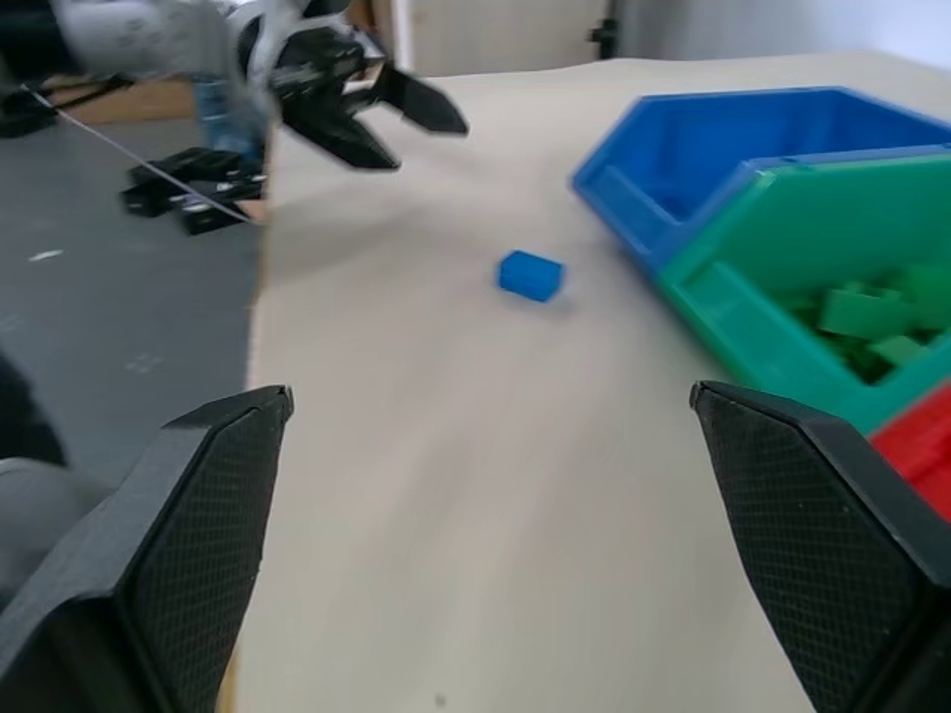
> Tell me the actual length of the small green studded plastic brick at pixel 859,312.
37 millimeters
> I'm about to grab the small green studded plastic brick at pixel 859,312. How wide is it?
21 millimeters
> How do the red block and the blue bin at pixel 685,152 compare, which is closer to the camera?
the red block
